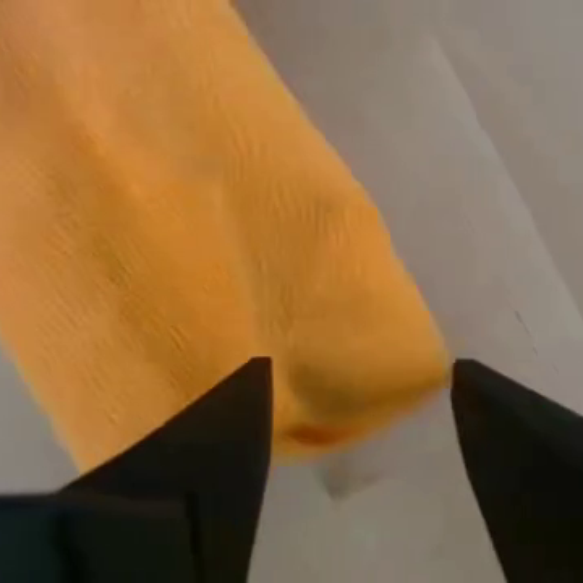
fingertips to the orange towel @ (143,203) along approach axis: 0.05 m.
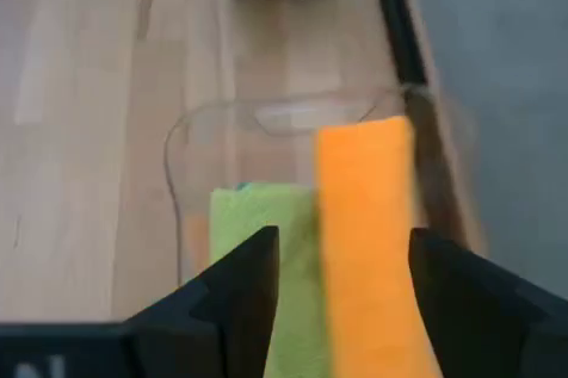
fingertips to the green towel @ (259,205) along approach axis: 0.10 m.
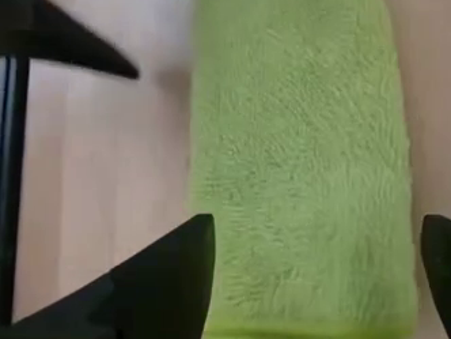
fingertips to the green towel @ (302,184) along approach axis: 0.05 m.
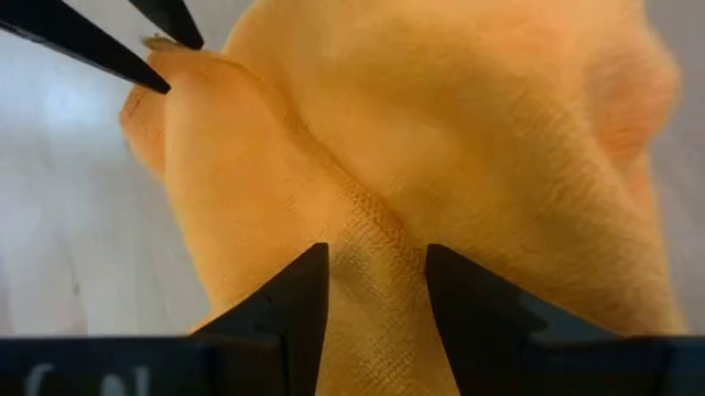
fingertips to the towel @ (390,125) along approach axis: 0.02 m.
